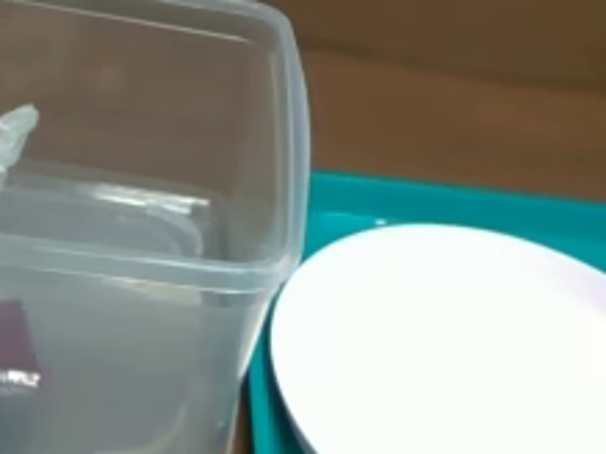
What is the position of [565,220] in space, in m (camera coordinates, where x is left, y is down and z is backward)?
(-0.136, -0.004, -0.469)

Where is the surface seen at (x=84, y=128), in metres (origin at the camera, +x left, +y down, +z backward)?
(0.098, -0.044, -0.398)

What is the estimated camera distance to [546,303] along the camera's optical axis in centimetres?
40.1

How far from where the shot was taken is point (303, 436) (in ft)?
0.982

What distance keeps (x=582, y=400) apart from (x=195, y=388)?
174 millimetres

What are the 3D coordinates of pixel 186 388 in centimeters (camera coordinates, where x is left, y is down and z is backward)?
(3.4, 4.6, -26.1)

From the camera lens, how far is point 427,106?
575 mm

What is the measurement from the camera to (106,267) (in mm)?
224

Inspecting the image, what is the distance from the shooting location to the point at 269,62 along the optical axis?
1.159ft

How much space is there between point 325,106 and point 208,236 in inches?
6.91

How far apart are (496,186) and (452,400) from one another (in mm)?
190

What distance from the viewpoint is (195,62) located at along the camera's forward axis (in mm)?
378

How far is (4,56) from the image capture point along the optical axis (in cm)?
37.7

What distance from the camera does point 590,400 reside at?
36.2cm

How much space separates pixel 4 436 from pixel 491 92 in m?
0.431

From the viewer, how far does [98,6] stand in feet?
1.196

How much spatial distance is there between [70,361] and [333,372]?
116mm
